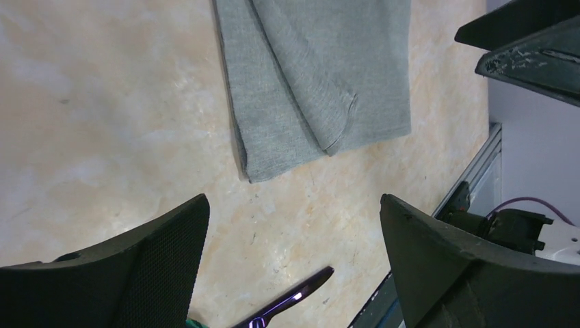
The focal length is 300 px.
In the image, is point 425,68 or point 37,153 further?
point 425,68

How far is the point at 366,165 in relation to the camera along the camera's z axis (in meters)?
0.373

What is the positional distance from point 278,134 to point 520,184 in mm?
763

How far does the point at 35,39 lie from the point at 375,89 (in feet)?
0.993

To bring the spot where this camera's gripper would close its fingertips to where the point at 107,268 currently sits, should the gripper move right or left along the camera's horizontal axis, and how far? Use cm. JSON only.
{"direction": "left", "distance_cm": 4.3}

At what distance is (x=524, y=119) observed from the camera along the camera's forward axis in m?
0.659

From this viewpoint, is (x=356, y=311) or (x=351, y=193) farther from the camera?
(x=356, y=311)

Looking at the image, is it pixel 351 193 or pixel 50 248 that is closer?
pixel 50 248

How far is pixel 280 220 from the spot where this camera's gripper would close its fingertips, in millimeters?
150

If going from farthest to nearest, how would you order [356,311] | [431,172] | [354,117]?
1. [431,172]
2. [356,311]
3. [354,117]

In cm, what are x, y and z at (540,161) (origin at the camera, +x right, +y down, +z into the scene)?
(57.5, -0.6, 68.3)

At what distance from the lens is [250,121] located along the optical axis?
247 mm

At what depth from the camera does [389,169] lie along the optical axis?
1.348ft

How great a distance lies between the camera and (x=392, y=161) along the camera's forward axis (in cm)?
41.4

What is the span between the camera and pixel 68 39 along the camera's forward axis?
0.165 m

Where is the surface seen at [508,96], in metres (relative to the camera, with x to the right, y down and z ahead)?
(0.479, -0.151, 0.656)

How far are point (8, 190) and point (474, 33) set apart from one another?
1.182 feet

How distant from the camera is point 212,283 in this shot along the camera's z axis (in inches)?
10.02

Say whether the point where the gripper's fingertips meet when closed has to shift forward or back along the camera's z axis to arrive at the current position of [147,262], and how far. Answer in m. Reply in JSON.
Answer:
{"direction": "back", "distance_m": 0.063}

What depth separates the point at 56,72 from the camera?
16.4 centimetres

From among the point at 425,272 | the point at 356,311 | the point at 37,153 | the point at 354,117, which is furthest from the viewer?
the point at 356,311

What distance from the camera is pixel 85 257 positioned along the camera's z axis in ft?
0.236

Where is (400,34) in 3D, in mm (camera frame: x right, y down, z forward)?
(130, -160, 363)

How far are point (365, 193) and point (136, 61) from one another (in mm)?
294

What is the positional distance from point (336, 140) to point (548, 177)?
67.9 cm

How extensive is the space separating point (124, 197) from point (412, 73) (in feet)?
1.237

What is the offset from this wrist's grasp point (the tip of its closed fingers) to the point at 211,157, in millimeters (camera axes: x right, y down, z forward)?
(-67, -24, 85)
